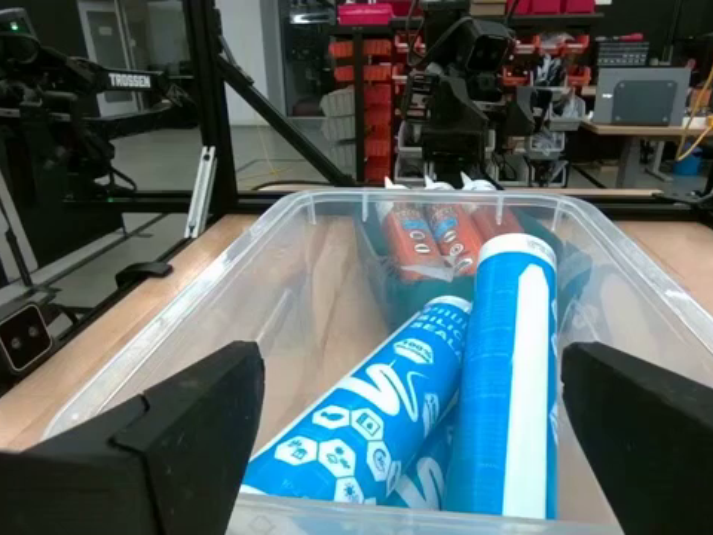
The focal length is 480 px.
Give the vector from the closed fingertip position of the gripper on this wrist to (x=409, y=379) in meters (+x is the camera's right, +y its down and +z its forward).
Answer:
(0.011, 0.030, 0.102)

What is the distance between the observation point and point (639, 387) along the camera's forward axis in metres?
0.077

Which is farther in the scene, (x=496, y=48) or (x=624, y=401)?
(x=496, y=48)

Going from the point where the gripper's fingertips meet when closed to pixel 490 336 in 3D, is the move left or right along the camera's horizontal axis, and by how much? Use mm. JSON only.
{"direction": "right", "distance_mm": 51}

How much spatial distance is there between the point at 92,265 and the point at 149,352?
315.3 centimetres

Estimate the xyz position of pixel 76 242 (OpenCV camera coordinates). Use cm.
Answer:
(-171.7, -15.0, 297.9)

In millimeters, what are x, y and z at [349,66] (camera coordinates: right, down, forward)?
(-35, -1099, 2646)

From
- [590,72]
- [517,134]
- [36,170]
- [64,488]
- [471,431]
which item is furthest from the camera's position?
[590,72]

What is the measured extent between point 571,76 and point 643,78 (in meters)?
0.278

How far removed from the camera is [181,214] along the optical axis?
2.695 ft

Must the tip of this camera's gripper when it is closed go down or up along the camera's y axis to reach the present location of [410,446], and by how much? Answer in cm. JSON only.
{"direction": "down", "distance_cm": 5.1}

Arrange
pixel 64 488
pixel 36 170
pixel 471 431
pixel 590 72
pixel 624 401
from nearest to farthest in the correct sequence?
pixel 64 488 → pixel 624 401 → pixel 471 431 → pixel 36 170 → pixel 590 72

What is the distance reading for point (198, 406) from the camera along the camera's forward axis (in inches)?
2.85

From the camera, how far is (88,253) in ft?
9.908

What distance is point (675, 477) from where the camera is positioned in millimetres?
70

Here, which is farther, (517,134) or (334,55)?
(334,55)

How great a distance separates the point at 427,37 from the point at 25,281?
271.7 centimetres

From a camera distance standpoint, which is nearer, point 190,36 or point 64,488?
point 64,488

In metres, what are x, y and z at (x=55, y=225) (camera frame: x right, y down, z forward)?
(-1.731, -0.243, 2.796)

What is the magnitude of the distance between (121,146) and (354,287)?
3.151 ft

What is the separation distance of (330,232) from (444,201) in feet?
0.265

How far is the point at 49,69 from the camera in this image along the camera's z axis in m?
0.658

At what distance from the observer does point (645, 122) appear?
6.598 feet

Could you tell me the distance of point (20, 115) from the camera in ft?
2.112

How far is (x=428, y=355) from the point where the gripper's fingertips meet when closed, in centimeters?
12.5

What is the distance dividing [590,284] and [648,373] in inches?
7.28

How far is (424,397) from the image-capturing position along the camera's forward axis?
20.8cm
